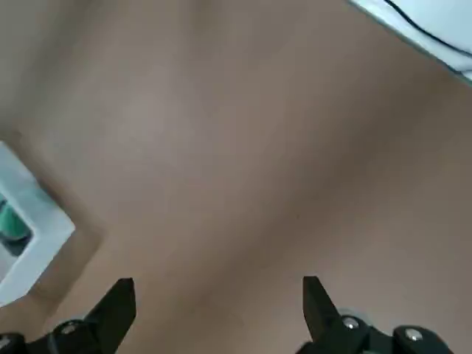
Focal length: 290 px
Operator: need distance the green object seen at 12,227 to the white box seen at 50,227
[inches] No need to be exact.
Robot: Between the green object seen at 12,227 and the white box seen at 50,227, the distance is 5 inches.
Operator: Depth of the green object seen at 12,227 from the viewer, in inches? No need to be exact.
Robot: From the lens, the green object seen at 12,227 is about 24 inches away.
